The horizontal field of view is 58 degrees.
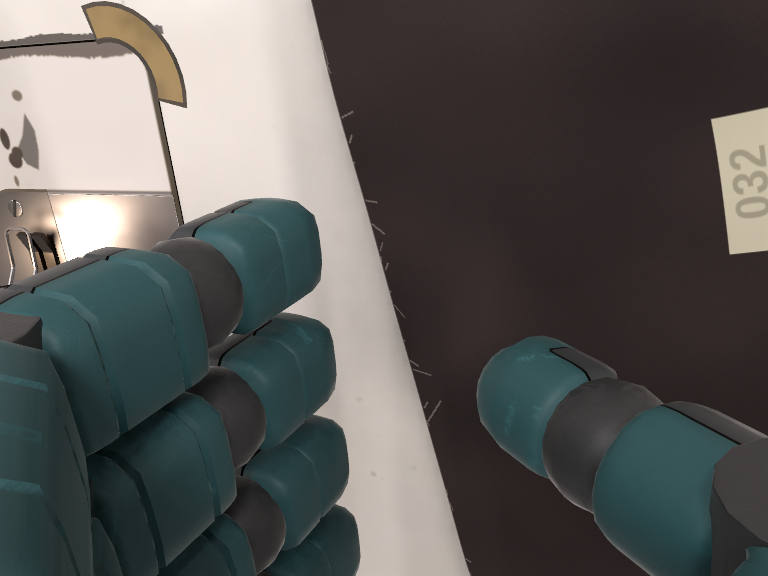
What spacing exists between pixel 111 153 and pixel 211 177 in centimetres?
4.2

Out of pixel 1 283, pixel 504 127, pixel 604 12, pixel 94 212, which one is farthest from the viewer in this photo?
pixel 1 283

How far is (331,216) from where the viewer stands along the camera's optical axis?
0.231m

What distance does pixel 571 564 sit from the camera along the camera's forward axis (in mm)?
247

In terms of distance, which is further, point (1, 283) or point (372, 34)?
point (1, 283)

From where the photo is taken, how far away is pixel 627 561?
239mm

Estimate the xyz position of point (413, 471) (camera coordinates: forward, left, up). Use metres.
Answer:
(0.262, -0.011, -0.070)

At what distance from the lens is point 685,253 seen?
19.1cm

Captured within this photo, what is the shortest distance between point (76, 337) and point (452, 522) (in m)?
0.199

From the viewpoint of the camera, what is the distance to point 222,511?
5.20 inches

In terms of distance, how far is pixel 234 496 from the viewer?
13.5 cm

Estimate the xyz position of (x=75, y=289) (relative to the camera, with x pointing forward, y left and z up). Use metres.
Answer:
(0.105, 0.047, 0.000)

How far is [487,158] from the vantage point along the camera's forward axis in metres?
0.199

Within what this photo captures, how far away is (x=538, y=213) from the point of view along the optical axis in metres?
0.201

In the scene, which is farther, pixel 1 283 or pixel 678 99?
pixel 1 283

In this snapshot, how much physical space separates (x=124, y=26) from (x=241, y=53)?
0.044 meters

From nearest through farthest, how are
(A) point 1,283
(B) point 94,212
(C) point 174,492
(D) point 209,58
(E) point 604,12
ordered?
(C) point 174,492 < (E) point 604,12 < (D) point 209,58 < (B) point 94,212 < (A) point 1,283

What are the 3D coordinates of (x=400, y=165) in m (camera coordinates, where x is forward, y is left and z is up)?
(0.210, -0.005, 0.037)

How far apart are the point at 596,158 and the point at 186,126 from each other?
0.447ft

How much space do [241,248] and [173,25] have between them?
128 millimetres

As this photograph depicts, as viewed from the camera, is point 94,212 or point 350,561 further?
point 94,212

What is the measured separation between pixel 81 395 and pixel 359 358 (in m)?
0.154

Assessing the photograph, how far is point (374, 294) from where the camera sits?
0.237 meters
